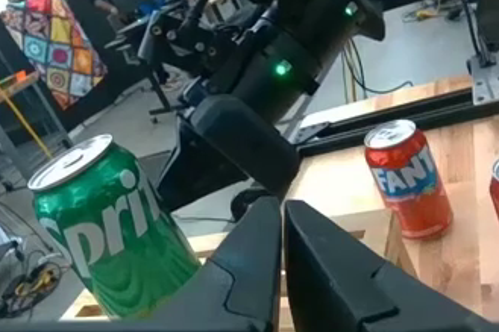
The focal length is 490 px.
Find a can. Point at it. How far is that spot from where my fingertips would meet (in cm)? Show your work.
Where the fingertips would meet: pixel (281, 219), depth ≈ 11.0 cm
Can: pixel (399, 150), depth ≈ 49.0 cm
Ahead = object depth − fingertip depth = 49.0 − 11.0 = 38.0 cm
Right of the fingertips ≈ 15.3 cm
Down from the fingertips ≈ -0.2 cm
Total distance = √(ahead² + right² + down²) = √(38.0² + 15.3² + (-0.2)²) = 41.0 cm
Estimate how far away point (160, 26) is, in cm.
30.4
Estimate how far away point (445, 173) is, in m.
0.62
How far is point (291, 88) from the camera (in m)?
0.32
